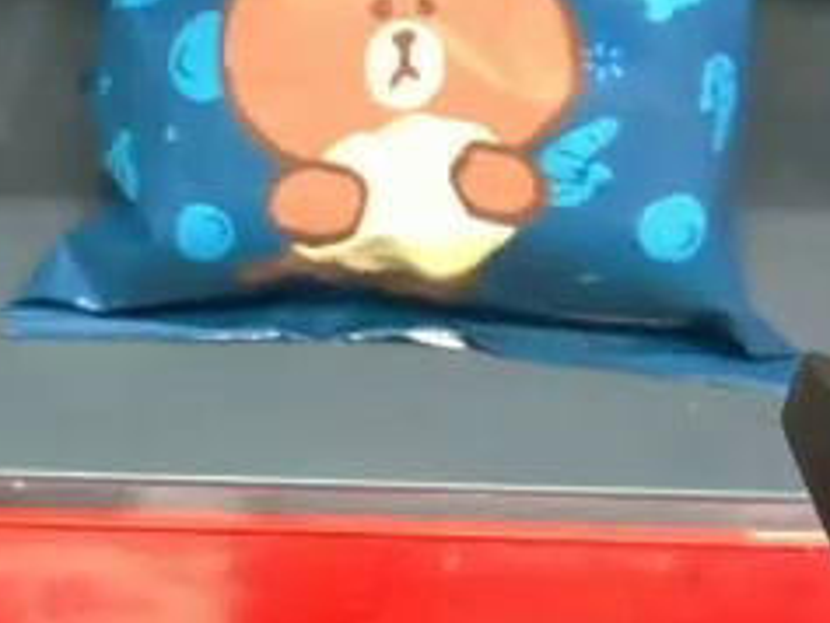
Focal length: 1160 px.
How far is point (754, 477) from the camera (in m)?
0.254
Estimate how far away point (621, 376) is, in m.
0.274
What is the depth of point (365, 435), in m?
0.260
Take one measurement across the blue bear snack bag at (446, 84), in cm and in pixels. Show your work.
True size: about 14.4 cm
Opposite edges: (92, 84), (744, 84)
Apparent size = 744 - 92 = 652 px
